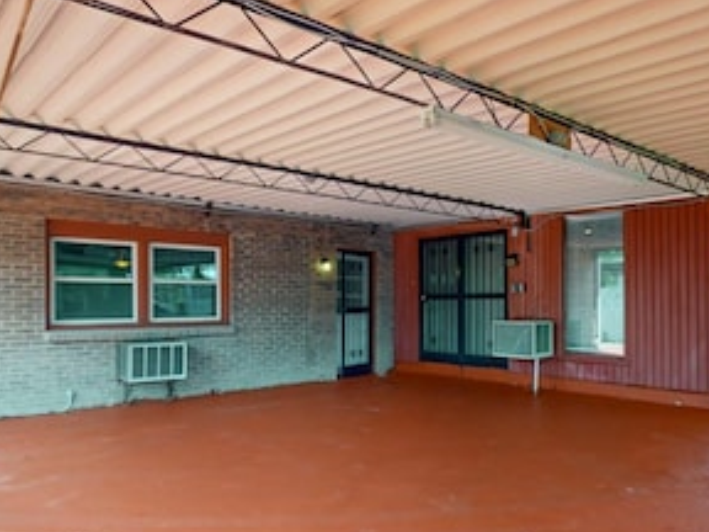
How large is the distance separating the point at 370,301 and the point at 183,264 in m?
3.55

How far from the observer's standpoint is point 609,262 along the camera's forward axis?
27.0 ft

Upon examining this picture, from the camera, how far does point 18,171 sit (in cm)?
695

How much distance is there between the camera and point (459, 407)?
742cm

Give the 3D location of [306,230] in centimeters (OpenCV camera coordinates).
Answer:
(-70, -56, 984)

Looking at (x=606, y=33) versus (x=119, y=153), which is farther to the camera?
(x=119, y=153)

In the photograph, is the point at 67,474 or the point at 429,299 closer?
the point at 67,474

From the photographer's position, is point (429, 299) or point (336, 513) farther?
point (429, 299)

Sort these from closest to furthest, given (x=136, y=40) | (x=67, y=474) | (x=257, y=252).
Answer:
(x=136, y=40)
(x=67, y=474)
(x=257, y=252)

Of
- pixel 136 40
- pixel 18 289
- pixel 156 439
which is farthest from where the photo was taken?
pixel 18 289

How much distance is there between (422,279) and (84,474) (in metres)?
6.97

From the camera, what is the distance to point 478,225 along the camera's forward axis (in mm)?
9814

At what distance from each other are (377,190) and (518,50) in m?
4.44

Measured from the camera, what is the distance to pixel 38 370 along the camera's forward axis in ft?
24.1

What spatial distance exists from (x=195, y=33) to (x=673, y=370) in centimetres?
688

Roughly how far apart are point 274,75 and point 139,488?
3.06 meters

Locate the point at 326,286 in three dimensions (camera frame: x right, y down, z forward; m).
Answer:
(-0.40, 0.37, 10.01)

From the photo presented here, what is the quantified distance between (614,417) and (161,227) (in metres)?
6.28

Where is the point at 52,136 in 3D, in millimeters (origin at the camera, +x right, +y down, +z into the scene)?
(-2550, -1097, 5544)

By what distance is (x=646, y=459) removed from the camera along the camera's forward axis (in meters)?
4.78

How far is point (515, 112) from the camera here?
14.6 ft

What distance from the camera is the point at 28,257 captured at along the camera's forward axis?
24.3 ft

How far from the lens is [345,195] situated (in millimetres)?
7851
